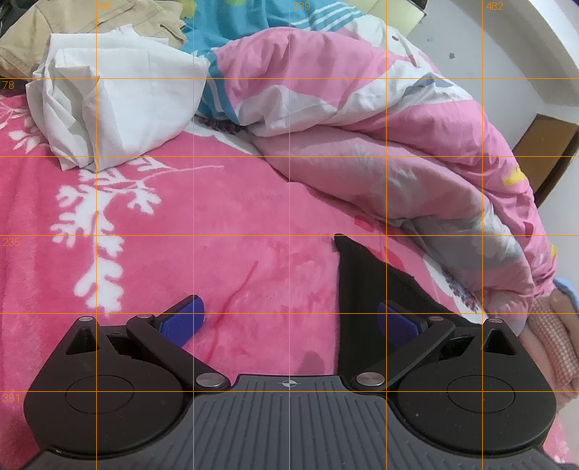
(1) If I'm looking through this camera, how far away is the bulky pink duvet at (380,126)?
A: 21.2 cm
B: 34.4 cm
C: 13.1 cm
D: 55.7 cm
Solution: B
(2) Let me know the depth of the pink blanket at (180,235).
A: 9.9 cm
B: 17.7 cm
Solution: B
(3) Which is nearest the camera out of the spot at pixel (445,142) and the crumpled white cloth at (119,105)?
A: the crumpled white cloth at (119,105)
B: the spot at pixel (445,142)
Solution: A
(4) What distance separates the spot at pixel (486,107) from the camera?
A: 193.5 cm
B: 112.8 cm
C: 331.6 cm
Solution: A
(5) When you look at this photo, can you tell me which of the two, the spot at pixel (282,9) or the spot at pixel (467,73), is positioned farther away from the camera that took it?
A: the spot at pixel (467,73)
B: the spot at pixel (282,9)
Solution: A
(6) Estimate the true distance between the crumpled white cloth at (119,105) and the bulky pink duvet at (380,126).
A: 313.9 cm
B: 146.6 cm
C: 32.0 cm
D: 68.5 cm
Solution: C
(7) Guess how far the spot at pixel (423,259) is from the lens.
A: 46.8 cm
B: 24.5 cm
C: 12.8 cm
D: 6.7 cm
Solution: A
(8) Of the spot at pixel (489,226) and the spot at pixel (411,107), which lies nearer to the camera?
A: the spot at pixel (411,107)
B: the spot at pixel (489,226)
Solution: A
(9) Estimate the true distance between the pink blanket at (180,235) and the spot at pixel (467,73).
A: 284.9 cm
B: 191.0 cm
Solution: A
